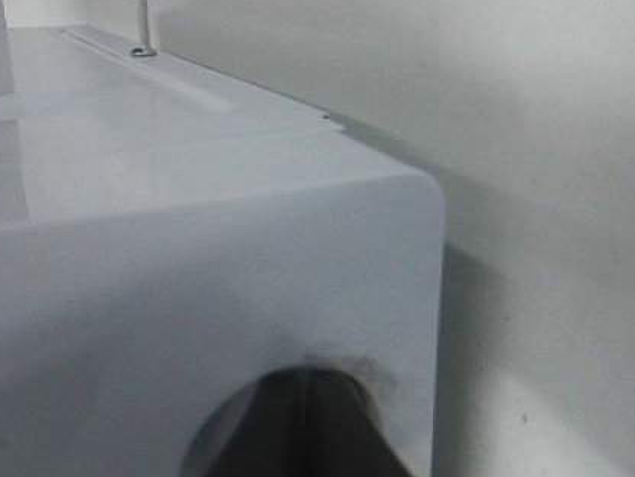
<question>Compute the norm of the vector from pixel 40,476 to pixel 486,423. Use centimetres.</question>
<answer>Going straight from pixel 40,476 to pixel 486,423 covers 8.5 centimetres.</answer>
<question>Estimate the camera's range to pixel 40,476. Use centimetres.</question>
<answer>The distance between the lens and pixel 40,476 is 10.2 centimetres.</answer>
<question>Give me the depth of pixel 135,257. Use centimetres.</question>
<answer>Pixel 135,257 appears at a camera distance of 10.0 centimetres.</answer>
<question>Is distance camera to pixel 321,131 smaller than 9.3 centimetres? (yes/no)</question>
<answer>No.</answer>
